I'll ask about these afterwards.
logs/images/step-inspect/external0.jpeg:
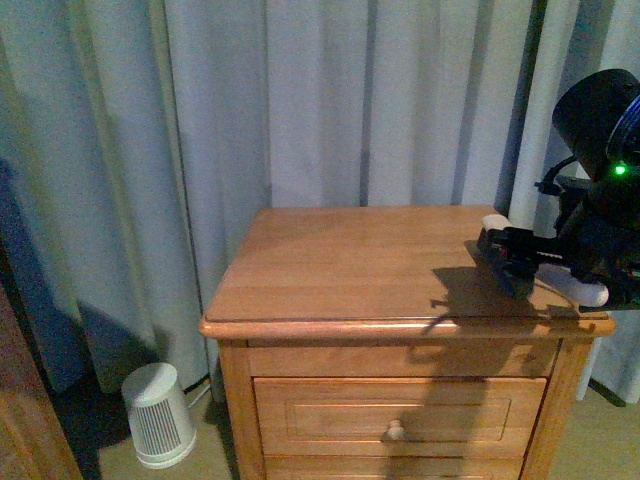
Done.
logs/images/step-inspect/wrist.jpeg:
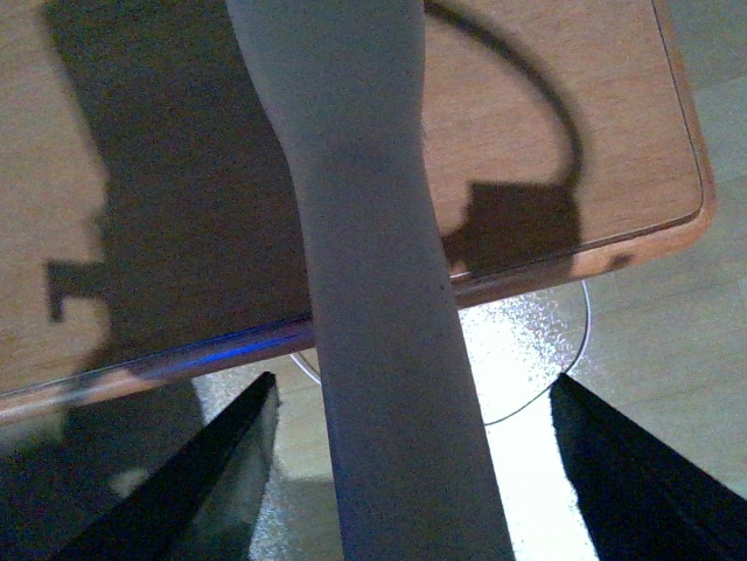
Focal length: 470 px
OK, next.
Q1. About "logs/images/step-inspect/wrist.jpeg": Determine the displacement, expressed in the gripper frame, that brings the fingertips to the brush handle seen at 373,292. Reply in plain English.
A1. To get to the brush handle seen at 373,292: 0.8 centimeters to the left, 2.7 centimeters up and 0.3 centimeters back.

